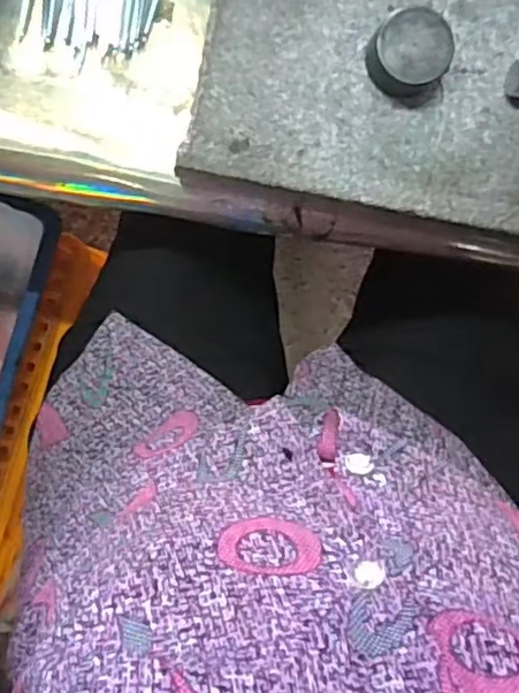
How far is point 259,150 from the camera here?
13.57 inches

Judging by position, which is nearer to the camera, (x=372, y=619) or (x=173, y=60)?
(x=372, y=619)

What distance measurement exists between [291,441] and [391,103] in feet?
0.594

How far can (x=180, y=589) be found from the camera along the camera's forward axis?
0.869 feet

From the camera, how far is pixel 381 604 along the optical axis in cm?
25.7

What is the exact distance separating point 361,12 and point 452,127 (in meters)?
0.075

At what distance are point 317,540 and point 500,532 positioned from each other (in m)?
0.091

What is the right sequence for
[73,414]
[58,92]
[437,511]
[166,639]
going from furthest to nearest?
[73,414] → [58,92] → [437,511] → [166,639]

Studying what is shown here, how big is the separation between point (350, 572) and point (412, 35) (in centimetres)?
25.0

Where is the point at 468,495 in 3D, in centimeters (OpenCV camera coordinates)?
(10.1, 7.3, 34.2)

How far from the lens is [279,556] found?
0.277 m

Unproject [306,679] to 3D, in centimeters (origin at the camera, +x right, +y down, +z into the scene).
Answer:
(1.4, 10.5, 21.9)

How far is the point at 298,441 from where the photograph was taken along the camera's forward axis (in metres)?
0.334

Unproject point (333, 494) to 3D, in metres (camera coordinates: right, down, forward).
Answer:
(0.032, 0.065, 0.306)

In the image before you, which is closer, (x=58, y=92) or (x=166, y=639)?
(x=166, y=639)

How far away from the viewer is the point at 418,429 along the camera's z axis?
415 mm

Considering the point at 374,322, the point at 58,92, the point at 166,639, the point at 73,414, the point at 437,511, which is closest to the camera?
the point at 166,639

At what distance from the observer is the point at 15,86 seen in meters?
0.383

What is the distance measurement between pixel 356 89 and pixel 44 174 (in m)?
0.186

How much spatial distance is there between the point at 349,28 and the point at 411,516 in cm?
24.4

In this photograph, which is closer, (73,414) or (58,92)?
(58,92)

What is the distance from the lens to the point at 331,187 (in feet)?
1.153

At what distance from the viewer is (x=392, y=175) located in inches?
13.95
